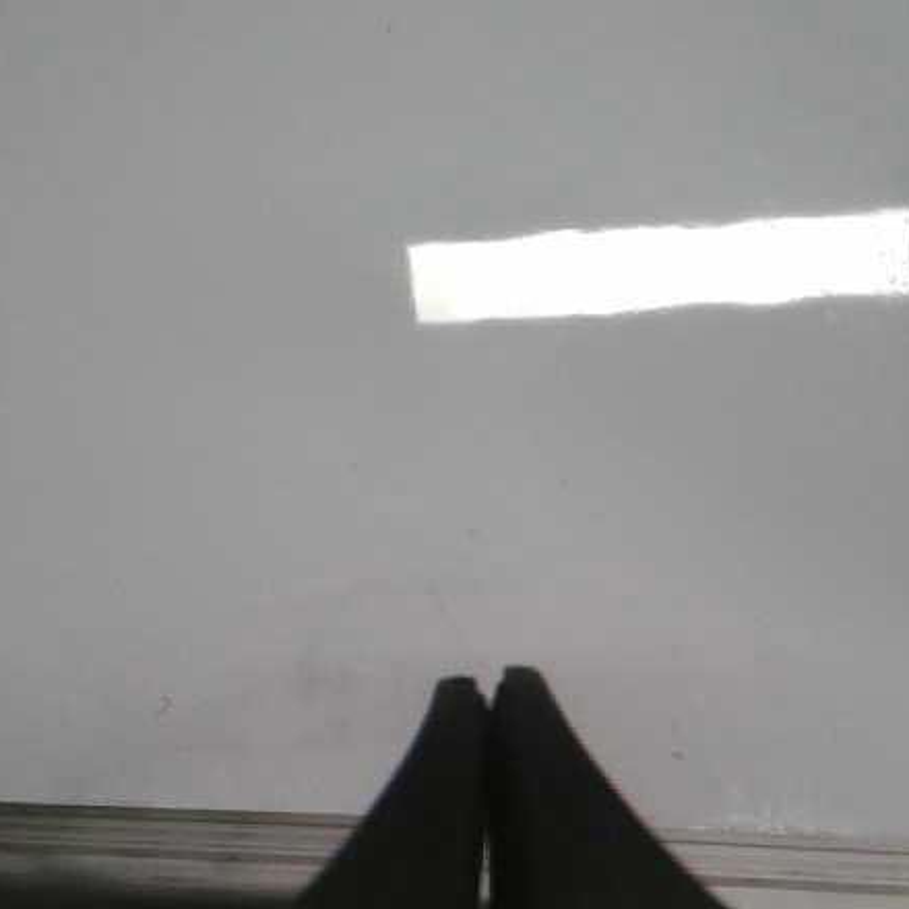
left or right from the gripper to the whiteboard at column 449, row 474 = left
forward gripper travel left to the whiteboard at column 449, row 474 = 16 centimeters
